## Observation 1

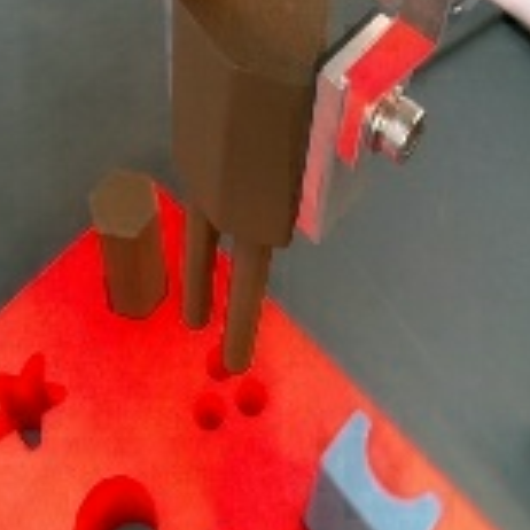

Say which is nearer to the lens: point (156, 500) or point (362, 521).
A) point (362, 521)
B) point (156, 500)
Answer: A
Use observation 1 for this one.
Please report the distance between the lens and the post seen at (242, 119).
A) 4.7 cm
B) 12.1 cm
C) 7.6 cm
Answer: B
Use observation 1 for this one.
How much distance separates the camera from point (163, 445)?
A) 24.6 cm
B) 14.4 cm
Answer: A
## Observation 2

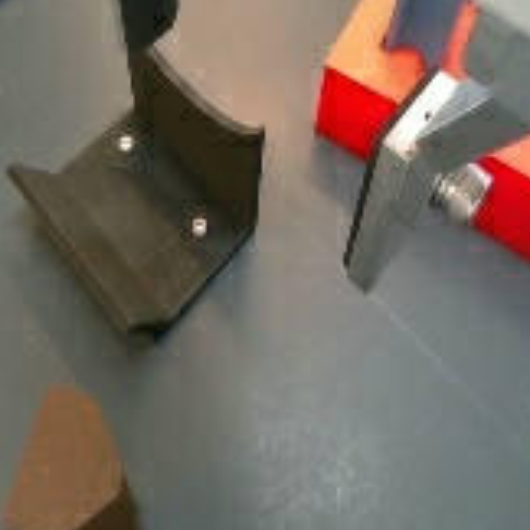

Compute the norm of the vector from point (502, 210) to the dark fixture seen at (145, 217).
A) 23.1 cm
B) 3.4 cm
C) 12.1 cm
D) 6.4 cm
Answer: A
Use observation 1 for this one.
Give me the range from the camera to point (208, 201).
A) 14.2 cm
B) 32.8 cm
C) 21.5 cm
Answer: A
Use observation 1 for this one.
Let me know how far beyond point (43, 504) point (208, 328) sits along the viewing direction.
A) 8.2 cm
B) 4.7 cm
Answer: B
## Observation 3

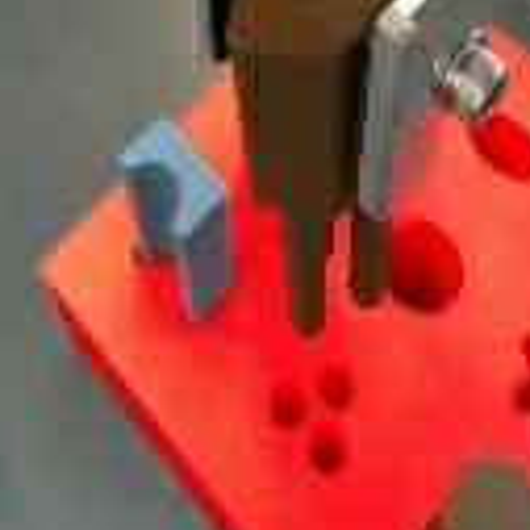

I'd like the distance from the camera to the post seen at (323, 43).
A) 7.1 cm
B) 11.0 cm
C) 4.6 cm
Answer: B
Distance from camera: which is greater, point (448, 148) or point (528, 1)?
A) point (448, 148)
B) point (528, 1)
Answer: B
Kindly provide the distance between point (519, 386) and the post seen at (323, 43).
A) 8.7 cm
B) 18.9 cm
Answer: B
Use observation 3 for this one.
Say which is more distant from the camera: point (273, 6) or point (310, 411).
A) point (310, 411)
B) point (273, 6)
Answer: A
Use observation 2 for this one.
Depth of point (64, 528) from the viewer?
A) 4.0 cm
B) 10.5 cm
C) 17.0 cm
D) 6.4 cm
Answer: C
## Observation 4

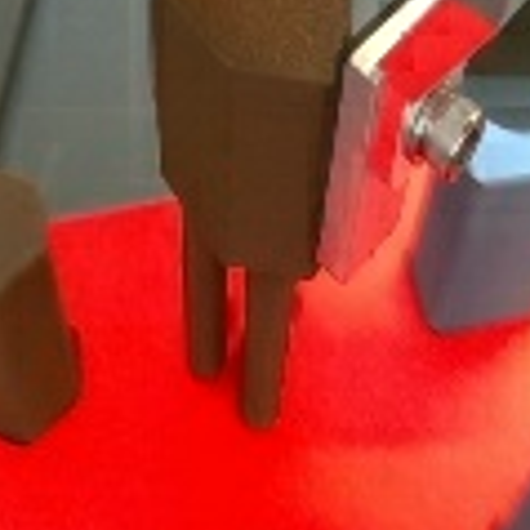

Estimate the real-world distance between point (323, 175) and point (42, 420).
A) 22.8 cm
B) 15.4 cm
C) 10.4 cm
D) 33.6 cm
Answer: C
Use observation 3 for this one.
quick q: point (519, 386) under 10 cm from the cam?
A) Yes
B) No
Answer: B
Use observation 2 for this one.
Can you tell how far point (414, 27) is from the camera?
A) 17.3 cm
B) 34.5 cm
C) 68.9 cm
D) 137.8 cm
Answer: B
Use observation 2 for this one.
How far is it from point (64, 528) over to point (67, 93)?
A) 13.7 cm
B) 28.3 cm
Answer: B
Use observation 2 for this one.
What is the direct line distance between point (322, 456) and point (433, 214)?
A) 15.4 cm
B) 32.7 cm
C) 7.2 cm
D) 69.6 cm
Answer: A
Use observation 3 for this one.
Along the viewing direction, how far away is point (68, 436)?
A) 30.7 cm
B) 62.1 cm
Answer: A
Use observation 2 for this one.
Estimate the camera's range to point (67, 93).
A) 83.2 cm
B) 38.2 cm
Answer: B
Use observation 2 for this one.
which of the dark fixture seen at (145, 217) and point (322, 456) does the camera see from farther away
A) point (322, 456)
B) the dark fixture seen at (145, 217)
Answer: B
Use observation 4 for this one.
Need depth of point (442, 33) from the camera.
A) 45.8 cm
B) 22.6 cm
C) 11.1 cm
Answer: C
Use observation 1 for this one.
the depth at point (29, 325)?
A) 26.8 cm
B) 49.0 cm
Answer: A
